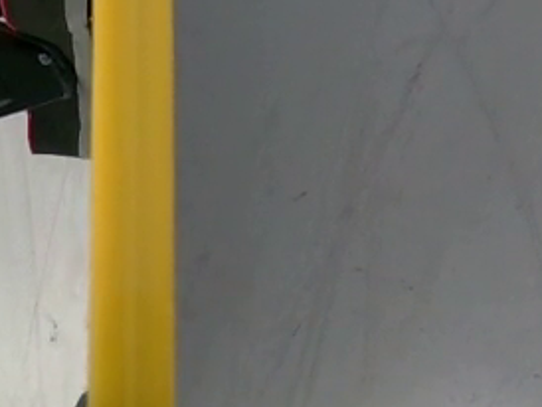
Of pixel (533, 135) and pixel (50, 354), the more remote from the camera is pixel (50, 354).
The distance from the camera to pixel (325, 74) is 27.4 cm.
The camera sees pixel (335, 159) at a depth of 26.4 cm.
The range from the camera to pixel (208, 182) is 30.5 cm.
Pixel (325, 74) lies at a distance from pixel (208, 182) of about 6.2 cm.
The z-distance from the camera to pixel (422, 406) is 22.3 cm.
